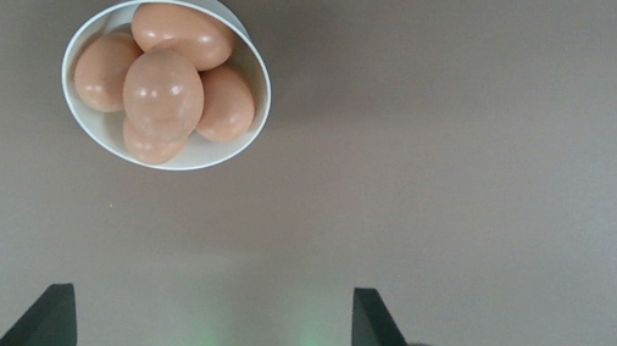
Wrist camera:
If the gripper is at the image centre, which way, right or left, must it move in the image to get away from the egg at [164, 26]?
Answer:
right
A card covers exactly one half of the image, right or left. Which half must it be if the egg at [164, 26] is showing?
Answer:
right
